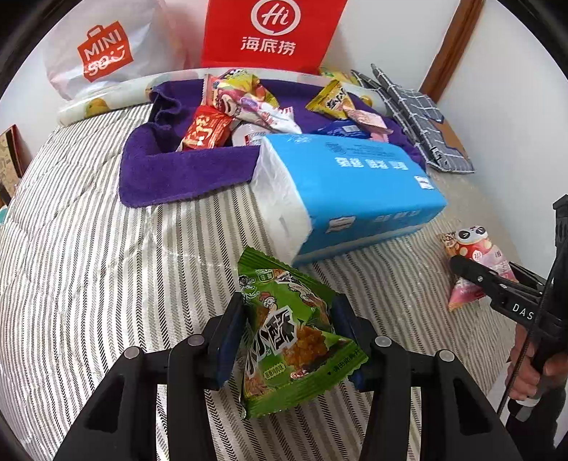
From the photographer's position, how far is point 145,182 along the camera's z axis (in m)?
0.147

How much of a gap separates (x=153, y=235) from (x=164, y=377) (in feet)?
0.371

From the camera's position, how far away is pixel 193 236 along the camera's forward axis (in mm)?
154

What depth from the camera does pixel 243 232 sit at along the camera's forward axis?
6.54 inches

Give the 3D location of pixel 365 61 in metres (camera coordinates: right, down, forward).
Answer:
(0.221, -0.477, 0.456)

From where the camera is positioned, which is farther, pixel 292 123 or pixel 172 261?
pixel 292 123

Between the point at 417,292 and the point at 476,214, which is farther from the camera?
the point at 476,214

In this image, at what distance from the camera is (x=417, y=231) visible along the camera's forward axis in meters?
0.214

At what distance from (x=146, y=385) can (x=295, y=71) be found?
18.58 inches

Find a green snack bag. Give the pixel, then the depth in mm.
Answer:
(293, 336), 78 mm

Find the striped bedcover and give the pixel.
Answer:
(86, 256)

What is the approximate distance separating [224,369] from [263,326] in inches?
1.07

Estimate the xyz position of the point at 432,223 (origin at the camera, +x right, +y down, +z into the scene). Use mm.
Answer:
(186, -11, 236)

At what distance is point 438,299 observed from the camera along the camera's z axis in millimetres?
168

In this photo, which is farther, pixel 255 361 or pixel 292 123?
pixel 292 123

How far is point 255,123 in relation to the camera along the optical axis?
191mm

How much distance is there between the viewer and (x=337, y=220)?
11.7cm

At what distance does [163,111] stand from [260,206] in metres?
0.165

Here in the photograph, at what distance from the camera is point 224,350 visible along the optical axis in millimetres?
73
